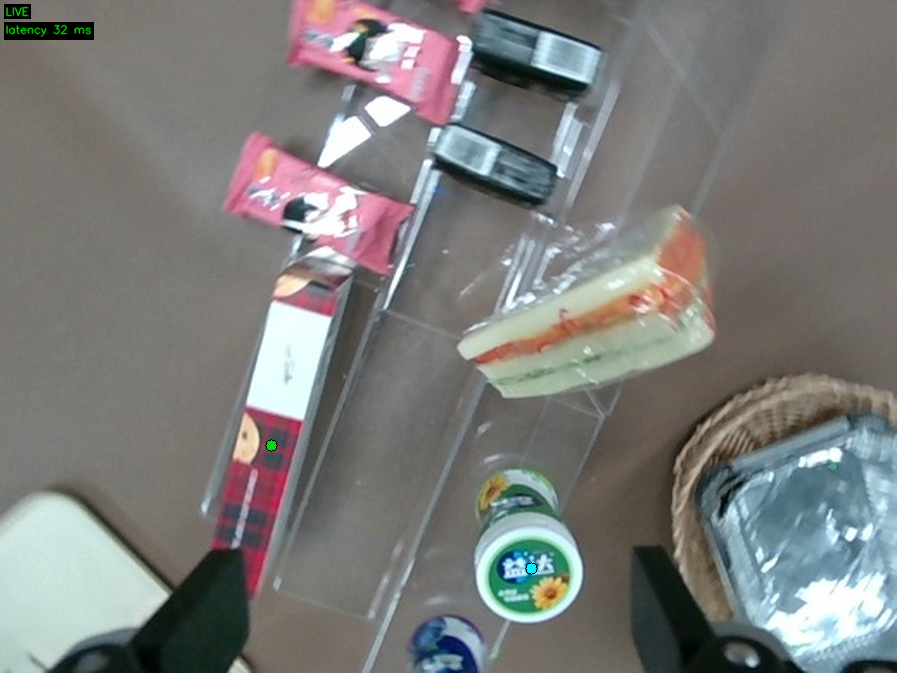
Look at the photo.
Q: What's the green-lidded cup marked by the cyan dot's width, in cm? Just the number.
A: 5.1
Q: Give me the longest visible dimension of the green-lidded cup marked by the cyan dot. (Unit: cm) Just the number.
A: 8.7
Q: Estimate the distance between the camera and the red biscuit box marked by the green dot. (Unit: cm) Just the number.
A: 44.5
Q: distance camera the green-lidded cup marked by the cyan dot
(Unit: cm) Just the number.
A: 33.7
